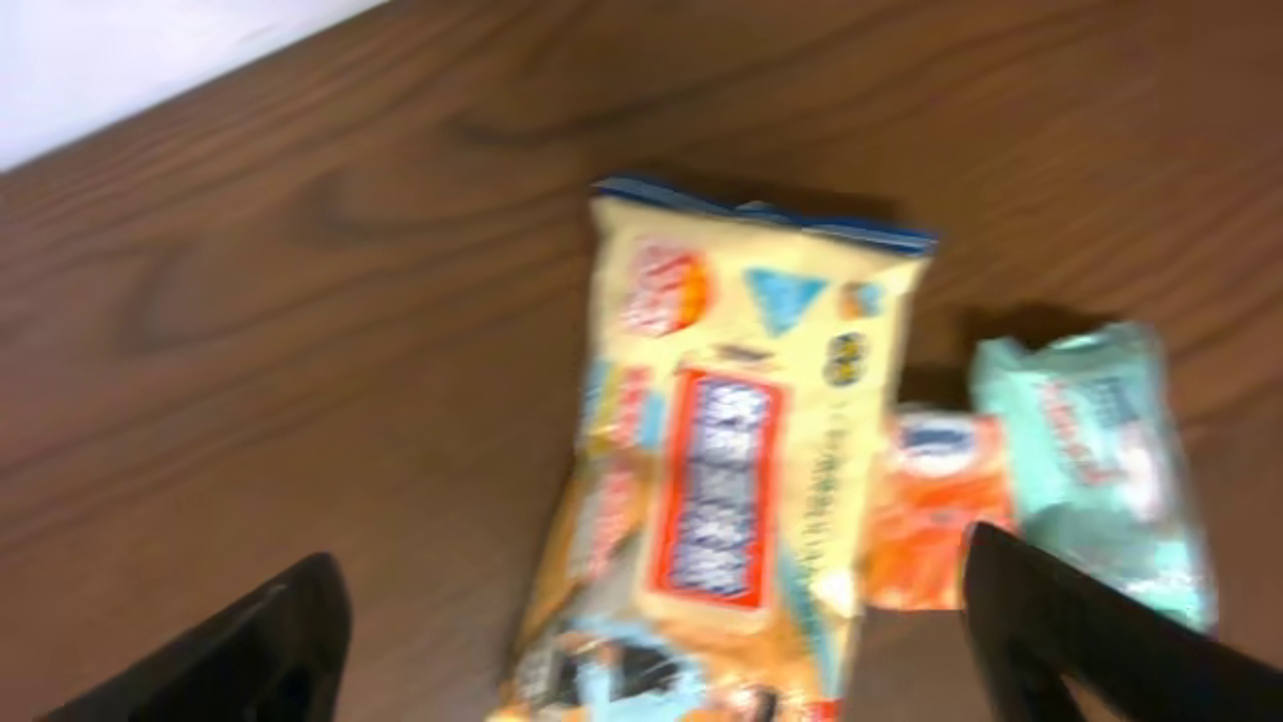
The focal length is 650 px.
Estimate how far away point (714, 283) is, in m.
0.25
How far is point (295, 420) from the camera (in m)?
0.27
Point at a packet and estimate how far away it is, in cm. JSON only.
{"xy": [692, 612], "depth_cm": 22.8}
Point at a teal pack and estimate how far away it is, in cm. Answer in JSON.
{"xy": [1075, 394], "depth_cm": 25.1}
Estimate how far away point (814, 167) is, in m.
0.29
